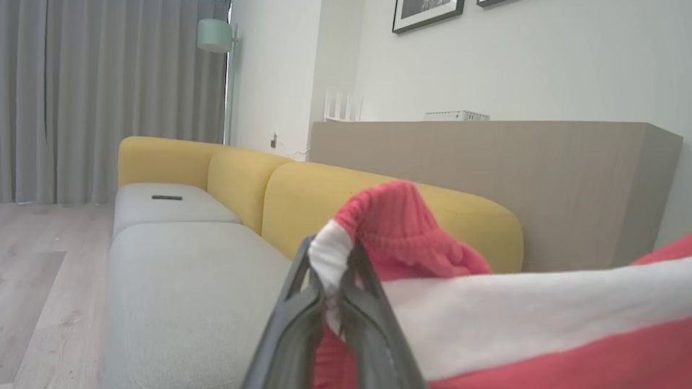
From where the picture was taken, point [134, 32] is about 3.09 m away.
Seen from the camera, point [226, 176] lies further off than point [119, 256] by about 1.12 m.
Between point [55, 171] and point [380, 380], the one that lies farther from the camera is point [55, 171].
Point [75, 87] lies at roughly 2.90 m from the camera.
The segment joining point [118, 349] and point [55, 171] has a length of 3.12 m.
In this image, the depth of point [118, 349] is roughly 0.65 m.
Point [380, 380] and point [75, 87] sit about 3.79 m from each other.
